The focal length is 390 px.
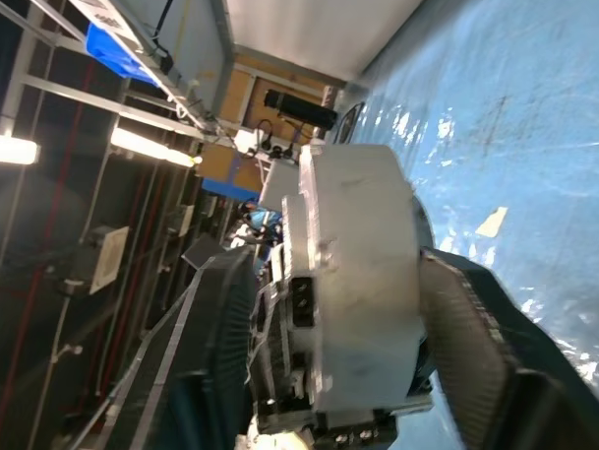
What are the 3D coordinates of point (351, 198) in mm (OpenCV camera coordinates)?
(14, -7, 101)

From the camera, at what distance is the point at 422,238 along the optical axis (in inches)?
3.91

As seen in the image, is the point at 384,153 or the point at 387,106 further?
the point at 387,106

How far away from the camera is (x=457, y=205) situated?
0.37 metres

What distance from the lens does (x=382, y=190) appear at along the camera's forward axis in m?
0.10

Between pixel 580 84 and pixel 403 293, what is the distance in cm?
25.9

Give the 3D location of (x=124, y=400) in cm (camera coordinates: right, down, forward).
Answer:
(-2.8, 2.8, 6.1)

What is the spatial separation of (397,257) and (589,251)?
18.1 cm

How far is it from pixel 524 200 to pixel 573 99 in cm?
7.3

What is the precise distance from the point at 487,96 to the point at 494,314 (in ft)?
1.20

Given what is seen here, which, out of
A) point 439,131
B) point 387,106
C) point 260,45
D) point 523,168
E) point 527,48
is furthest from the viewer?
point 260,45

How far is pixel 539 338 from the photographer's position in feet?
0.22

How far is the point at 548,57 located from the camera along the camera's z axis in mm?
304

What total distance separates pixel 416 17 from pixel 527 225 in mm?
557

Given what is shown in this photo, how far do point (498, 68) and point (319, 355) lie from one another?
376 millimetres

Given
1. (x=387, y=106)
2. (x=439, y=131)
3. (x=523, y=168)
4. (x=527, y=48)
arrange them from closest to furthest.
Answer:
(x=523, y=168)
(x=527, y=48)
(x=439, y=131)
(x=387, y=106)

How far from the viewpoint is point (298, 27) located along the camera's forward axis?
2.851ft

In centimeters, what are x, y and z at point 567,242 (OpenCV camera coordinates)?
(15.7, 1.0, 23.1)

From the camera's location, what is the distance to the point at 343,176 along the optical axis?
0.11m

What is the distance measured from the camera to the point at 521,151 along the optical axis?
300 mm

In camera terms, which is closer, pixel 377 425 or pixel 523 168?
pixel 377 425

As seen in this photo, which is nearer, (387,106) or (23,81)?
(387,106)

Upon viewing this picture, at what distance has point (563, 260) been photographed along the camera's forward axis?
23.0 cm
